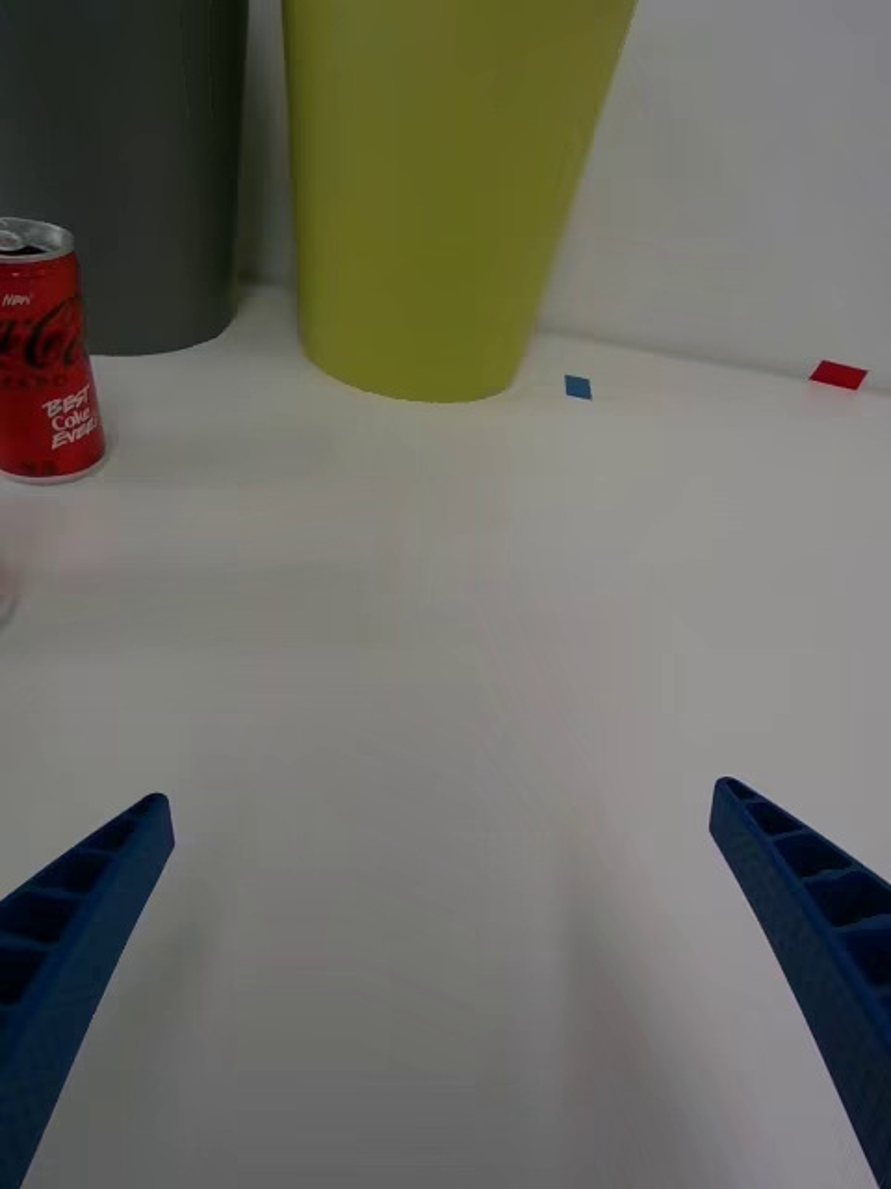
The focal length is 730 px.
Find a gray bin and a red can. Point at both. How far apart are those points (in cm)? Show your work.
Gray bin: pixel (119, 168), depth ≈ 38.3 cm
Red can: pixel (45, 352), depth ≈ 30.8 cm
Gap across the image ≈ 12.3 cm
Depth gap = 38.3 - 30.8 = 7.5 cm
Total distance = √(gap across the image² + depth gap²) = √(12.3² + 7.5²) = 14.4 cm
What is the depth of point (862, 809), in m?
0.27
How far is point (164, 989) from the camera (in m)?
0.19
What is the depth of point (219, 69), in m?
0.40
